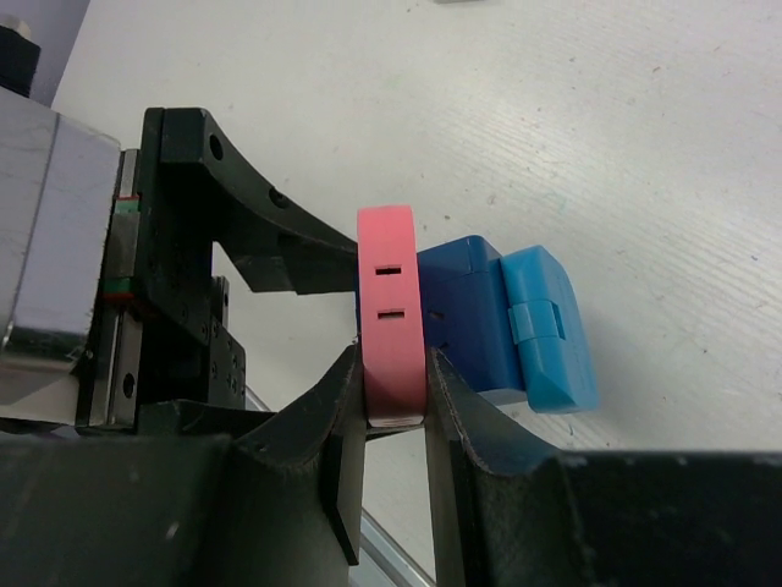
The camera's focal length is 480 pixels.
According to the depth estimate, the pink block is one hundred twenty-nine millimetres from the camera.
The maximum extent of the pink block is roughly sixty-three millimetres.
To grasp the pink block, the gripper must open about sixteen millimetres.
